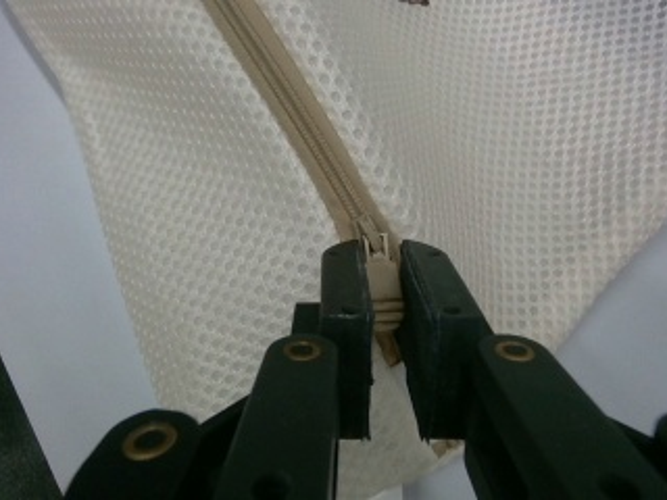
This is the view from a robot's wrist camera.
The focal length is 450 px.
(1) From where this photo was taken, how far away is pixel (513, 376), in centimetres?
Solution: about 6.2 cm
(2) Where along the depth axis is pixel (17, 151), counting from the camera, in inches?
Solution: about 7.2 in
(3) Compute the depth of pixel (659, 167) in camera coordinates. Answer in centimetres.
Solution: about 14.7 cm
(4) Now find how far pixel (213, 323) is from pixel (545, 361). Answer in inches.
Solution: about 3.0 in
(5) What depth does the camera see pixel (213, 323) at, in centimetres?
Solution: about 11.2 cm
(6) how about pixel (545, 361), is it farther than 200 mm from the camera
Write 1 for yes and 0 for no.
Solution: 0
